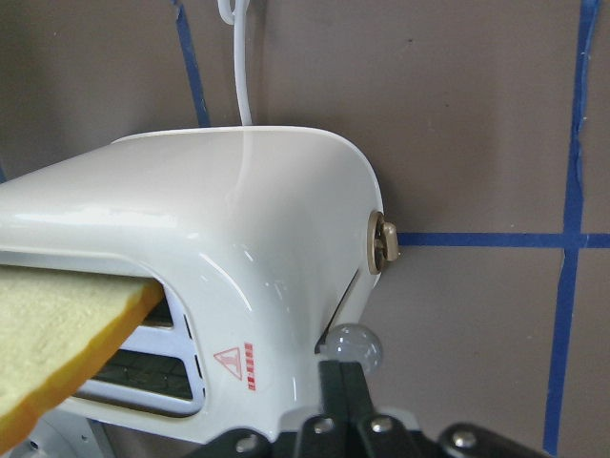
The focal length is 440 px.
what depth is the knob at column 350, row 346 at
I need it in centimeters. It may not be in the frame, in which case answer "not visible".
around 18.0 cm
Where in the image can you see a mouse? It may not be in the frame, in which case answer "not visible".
not visible
